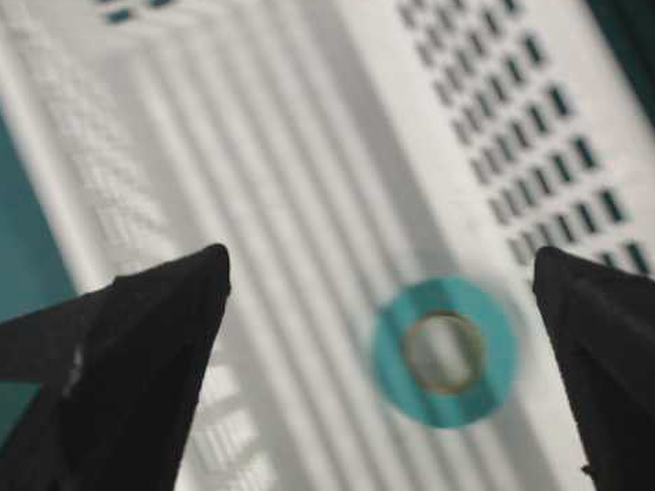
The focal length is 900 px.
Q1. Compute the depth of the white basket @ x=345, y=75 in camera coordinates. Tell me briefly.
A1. Somewhere near 340 millimetres.

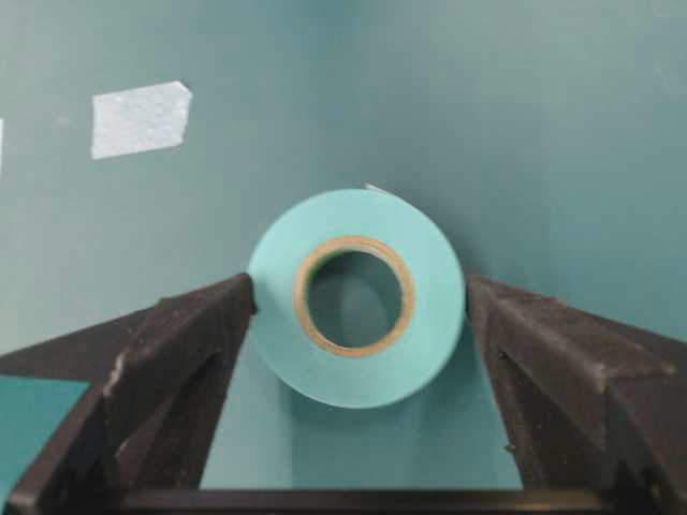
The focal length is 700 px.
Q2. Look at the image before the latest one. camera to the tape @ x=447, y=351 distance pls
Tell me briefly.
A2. Roughly 323 millimetres.

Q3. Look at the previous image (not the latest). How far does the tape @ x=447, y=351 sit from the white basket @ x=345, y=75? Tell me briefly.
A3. Roughly 111 millimetres in a straight line.

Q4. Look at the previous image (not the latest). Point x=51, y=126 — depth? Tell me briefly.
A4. Depth: 218 millimetres.

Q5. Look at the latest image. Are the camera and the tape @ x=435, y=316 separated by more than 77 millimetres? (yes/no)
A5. yes

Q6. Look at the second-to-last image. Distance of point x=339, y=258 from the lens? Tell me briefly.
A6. The depth is 331 millimetres.

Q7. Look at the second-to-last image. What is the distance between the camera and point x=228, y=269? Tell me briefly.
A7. Maybe 155 millimetres.

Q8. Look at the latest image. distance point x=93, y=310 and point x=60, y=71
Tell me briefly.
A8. Roughly 67 millimetres.

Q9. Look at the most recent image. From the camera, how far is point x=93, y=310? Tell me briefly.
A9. Roughly 183 millimetres from the viewpoint.

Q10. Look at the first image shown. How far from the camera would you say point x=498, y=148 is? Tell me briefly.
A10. It's 292 millimetres away.

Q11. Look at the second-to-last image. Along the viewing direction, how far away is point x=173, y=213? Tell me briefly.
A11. About 330 millimetres.

